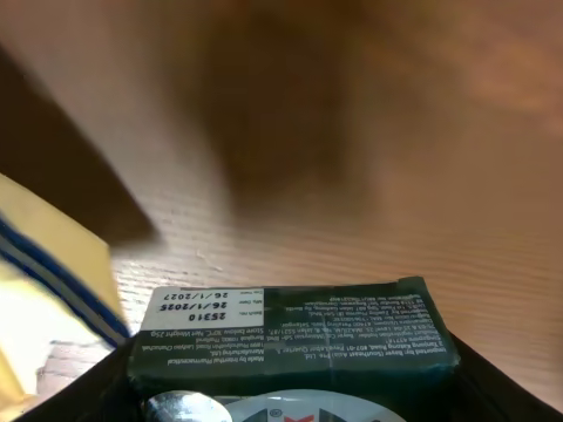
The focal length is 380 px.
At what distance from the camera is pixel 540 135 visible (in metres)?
0.194

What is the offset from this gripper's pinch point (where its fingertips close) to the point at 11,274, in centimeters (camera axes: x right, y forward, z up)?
(-8.0, 1.7, 1.5)

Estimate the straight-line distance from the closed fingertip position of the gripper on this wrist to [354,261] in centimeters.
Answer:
10.5

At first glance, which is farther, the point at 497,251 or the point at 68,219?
the point at 497,251

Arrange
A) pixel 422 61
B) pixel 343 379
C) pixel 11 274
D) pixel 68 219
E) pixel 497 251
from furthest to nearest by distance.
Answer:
pixel 497 251 → pixel 422 61 → pixel 68 219 → pixel 11 274 → pixel 343 379

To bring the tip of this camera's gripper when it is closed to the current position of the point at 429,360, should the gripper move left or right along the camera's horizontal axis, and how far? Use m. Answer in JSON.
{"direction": "right", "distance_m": 0.025}

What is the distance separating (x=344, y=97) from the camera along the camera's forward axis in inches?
6.59

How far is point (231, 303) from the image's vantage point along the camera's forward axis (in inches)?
3.01

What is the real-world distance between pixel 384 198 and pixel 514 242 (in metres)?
0.088

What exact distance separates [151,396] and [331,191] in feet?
0.422

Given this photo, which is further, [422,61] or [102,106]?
[422,61]

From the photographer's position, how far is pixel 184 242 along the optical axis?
0.564 ft

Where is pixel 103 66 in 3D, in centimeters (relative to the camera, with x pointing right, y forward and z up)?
(-6.7, 14.4, 5.5)

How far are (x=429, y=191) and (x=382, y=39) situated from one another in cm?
7.6

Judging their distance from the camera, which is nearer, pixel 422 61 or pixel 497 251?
pixel 422 61

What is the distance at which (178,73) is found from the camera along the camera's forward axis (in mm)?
151

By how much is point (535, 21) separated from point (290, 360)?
19.7cm

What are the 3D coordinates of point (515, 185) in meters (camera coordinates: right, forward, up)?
(0.125, 0.200, 0.013)

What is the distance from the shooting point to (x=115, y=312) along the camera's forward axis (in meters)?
0.135

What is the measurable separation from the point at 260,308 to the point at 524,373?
0.256m

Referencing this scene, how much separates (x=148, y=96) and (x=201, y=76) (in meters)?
0.022

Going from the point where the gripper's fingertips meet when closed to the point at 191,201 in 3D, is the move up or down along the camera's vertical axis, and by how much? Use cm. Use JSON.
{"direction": "up", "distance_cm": 3.8}

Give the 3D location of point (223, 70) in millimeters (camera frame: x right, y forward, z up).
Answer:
(-23, 154, 57)

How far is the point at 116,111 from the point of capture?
15.0cm

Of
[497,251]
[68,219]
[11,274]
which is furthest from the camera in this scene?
[497,251]

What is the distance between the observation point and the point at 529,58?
7.07 inches

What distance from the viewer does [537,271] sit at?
22.2 cm
